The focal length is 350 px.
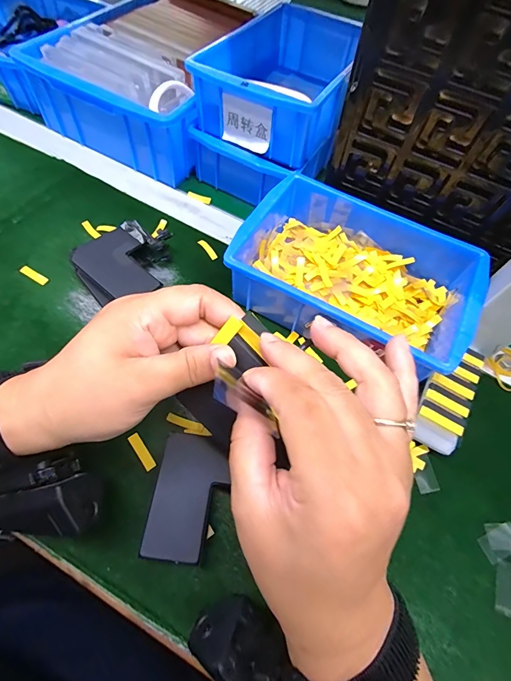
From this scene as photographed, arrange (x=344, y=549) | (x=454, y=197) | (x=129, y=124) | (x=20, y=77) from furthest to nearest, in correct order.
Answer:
(x=20, y=77) > (x=129, y=124) > (x=454, y=197) > (x=344, y=549)

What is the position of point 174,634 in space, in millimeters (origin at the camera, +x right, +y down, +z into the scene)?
(-49, 177, 211)

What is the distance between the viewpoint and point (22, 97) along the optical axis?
0.46 metres

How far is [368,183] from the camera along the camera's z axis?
1.058 ft

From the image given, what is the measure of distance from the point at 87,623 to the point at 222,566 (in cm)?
17.1

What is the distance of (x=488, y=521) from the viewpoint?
10.28 inches

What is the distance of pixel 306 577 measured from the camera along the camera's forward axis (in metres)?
0.12

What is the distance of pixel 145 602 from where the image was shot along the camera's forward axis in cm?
21.6

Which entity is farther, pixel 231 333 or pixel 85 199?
pixel 85 199

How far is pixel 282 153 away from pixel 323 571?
0.34m

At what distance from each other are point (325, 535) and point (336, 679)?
70mm

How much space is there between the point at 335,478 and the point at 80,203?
0.39m

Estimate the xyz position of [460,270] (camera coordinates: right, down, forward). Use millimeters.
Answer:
(189, -64, 322)

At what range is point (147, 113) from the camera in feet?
1.09

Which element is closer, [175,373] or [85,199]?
[175,373]

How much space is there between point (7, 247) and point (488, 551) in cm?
48.7

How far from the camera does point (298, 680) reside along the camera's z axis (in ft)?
0.47

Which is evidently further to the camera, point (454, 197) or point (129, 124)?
point (129, 124)

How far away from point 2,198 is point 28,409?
1.042ft

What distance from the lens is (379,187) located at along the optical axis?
12.63 inches

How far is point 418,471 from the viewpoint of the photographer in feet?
0.90

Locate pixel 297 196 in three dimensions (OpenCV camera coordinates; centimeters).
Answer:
(4.3, -14.5, 35.2)

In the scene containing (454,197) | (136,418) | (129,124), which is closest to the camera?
(136,418)
